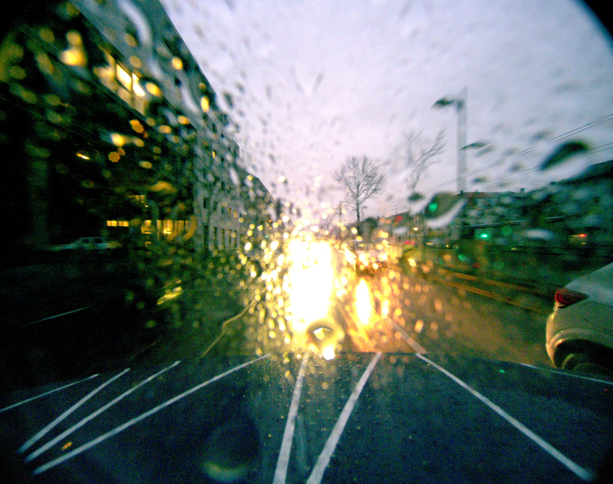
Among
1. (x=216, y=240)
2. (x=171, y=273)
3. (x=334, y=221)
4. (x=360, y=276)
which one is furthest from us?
(x=334, y=221)

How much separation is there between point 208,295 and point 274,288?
2246mm

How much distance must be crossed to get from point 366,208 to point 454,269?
1458 centimetres

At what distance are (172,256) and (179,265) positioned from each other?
22.0ft

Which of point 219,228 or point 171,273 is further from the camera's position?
point 219,228

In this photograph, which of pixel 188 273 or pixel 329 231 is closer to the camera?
pixel 188 273

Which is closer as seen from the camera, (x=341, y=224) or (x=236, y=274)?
(x=236, y=274)

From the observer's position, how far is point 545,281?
218cm

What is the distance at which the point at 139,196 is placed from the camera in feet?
84.5

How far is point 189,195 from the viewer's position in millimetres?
25774

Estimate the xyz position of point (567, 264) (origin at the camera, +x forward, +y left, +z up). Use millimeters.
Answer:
(2029, -2449, -187)

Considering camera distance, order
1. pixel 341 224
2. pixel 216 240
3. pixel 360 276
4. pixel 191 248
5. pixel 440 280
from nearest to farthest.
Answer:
pixel 440 280 → pixel 360 276 → pixel 191 248 → pixel 216 240 → pixel 341 224

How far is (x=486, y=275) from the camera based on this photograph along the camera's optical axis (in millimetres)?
6346

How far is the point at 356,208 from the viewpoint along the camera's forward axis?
2595 cm

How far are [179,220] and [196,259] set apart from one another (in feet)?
46.0

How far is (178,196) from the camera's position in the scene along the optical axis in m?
26.6

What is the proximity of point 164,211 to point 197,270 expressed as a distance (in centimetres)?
1966

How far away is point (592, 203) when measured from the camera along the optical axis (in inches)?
1377

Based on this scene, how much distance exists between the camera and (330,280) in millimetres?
9141

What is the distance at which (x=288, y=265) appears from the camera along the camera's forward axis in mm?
15451

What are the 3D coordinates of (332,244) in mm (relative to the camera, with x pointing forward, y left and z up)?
(63578, -7224, -13)

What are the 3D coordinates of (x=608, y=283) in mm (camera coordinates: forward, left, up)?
(1723, -2410, -316)

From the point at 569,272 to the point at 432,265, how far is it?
25.5 feet
